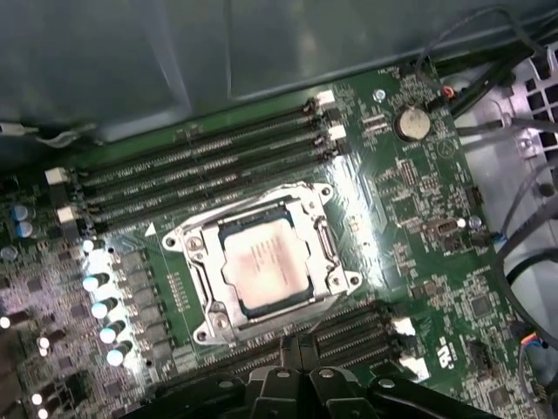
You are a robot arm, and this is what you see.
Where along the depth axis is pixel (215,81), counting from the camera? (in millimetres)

roughly 166 millimetres

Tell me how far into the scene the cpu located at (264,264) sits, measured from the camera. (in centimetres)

roughly 19.4 centimetres

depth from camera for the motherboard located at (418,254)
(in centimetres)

roughly 21.4 centimetres

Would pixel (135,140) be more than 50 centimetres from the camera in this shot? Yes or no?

no

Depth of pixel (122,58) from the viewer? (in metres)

roughly 0.124 metres

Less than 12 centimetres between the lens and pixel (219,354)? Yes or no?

no

